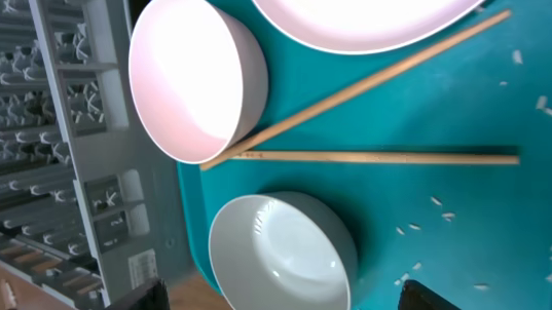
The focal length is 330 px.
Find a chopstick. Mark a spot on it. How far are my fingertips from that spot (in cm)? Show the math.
Where the fingertips would meet: pixel (281, 297), depth ≈ 9.5 cm
Chopstick: pixel (409, 63), depth ≈ 19.3 cm
Forward = object depth - fingertip depth = 19.3 - 9.5 = 9.8 cm
Right of the fingertips ≈ 7.4 cm
Down from the fingertips ≈ -10.0 cm
Straight-line distance = sqrt(forward^2 + right^2 + down^2) = sqrt(9.8^2 + 7.4^2 + (-10.0)^2) = 15.8 cm
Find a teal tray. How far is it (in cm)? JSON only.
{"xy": [443, 109], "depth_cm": 19.3}
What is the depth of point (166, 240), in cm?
31.4
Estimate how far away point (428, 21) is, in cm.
17.5
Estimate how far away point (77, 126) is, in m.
0.249
